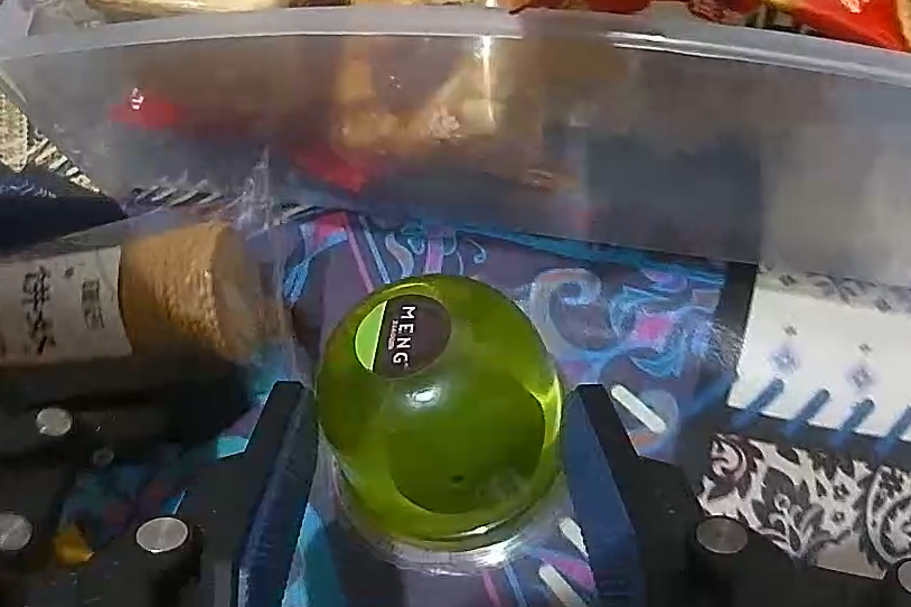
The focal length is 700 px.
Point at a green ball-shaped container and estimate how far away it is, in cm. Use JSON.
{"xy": [438, 403], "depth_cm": 10.6}
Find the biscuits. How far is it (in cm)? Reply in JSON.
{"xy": [91, 308], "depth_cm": 12.8}
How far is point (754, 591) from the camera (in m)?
0.06
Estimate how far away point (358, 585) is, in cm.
12.0
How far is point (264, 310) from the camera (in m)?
0.15
